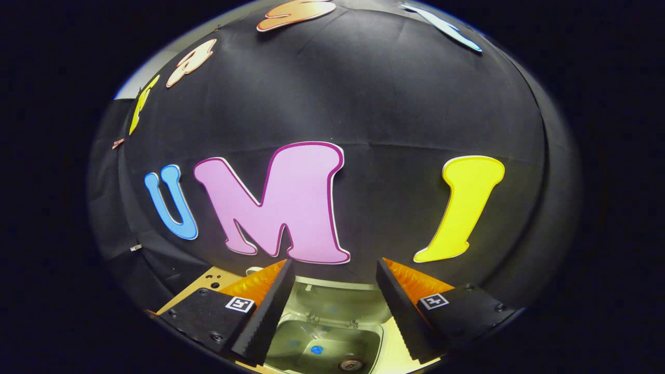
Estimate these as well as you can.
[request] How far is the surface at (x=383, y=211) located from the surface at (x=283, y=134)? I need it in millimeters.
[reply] Approx. 217 mm
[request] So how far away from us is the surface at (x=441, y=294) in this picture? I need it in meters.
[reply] Approx. 0.064 m
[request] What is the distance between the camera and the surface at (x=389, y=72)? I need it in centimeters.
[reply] Approx. 18.5 cm
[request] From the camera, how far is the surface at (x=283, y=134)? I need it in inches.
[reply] Approx. 9.7 in
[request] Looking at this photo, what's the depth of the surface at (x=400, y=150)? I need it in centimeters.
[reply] Approx. 23.1 cm
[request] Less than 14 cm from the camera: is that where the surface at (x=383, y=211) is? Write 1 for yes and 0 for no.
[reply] 0
